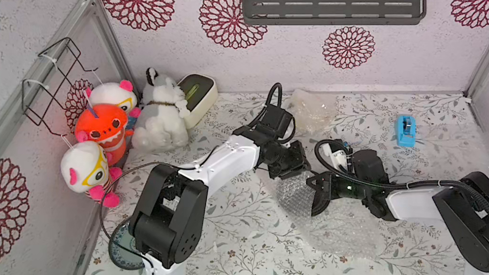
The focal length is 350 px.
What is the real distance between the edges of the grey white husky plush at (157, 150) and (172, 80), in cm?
20.8
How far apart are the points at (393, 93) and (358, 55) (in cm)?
19.5
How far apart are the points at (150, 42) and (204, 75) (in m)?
0.196
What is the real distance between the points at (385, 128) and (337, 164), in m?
0.341
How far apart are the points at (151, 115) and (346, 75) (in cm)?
65.6
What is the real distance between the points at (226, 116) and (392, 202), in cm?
65.4
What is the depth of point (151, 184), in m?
0.529
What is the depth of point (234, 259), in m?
0.881
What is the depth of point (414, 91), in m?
1.273
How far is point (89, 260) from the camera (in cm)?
87.7
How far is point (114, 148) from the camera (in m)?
0.954
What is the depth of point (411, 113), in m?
1.190
